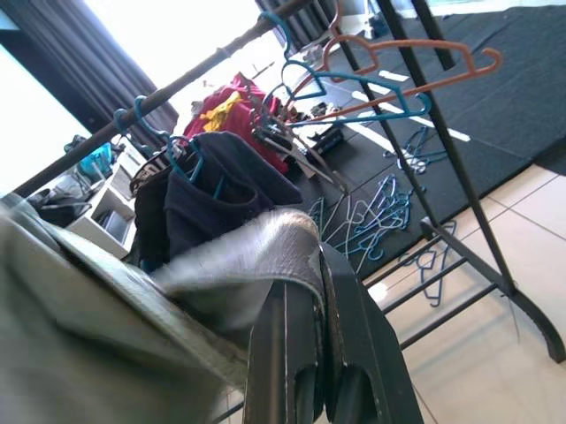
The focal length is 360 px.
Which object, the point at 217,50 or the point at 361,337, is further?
the point at 217,50

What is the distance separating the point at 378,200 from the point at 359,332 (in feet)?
4.73

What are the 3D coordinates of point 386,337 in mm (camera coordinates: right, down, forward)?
(21, 27, 72)

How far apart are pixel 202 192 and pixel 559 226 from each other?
3.082 ft

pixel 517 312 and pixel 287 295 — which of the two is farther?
pixel 517 312

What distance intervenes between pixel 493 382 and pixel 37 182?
981 mm

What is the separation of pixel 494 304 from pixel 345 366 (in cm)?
101.8

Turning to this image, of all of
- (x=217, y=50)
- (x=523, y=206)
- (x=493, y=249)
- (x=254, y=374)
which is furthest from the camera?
(x=523, y=206)

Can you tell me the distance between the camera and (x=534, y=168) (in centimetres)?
109.7

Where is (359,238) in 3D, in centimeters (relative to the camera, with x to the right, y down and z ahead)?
(29.5, 12.8, 135.8)

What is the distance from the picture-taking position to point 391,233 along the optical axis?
1275mm

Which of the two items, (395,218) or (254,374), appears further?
(395,218)

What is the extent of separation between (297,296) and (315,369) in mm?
16

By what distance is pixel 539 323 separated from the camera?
2.326 ft

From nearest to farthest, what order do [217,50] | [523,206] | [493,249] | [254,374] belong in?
[254,374] < [217,50] < [493,249] < [523,206]

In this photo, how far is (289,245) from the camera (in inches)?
3.81

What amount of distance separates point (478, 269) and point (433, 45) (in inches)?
22.39

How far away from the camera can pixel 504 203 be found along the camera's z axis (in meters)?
1.07

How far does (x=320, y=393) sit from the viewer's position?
6.9cm

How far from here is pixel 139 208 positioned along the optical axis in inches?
17.89

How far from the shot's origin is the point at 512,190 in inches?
42.80

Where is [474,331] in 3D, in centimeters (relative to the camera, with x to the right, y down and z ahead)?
(48.3, 31.8, 88.6)

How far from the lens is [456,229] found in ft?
3.67
